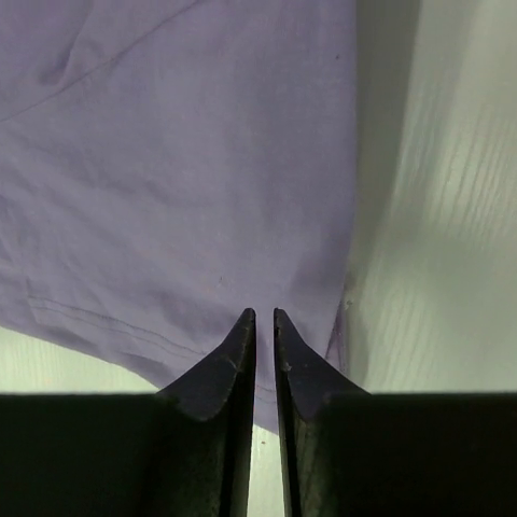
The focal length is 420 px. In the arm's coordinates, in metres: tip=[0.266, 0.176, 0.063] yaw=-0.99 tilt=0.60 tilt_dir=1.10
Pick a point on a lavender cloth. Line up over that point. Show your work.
Lavender cloth: at (163, 162)
Where the gripper would land: (296, 271)
Error right in the image: about -0.064 m
Error up in the image: about 0.046 m
Image right, in the arm's axes = (cos(yaw), sin(yaw)) = (cos(-0.99), sin(-0.99)) = (0.549, -0.836)
Image up, in the arm's axes = (-sin(yaw), cos(yaw)) = (0.836, 0.549)
Move = error right * image right + error up * image up = -0.064 * (0.549, -0.836) + 0.046 * (0.836, 0.549) = (0.003, 0.079) m
Goal = tip + move = (0.266, 0.176) + (0.003, 0.079) = (0.269, 0.255) m
Distance to move = sqrt(0.003^2 + 0.079^2) = 0.079 m
Lined up before the move (within 0.02 m)? 0.079 >= 0.02, so no
